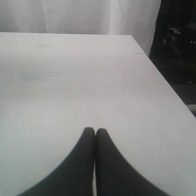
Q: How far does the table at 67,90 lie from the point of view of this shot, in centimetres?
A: 44.1 cm
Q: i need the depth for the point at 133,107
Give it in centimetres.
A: 40.7 cm
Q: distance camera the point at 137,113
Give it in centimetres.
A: 39.3 cm
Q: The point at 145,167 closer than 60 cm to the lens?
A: yes
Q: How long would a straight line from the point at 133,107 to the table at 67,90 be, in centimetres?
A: 14.8 cm
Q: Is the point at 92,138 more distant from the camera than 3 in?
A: yes
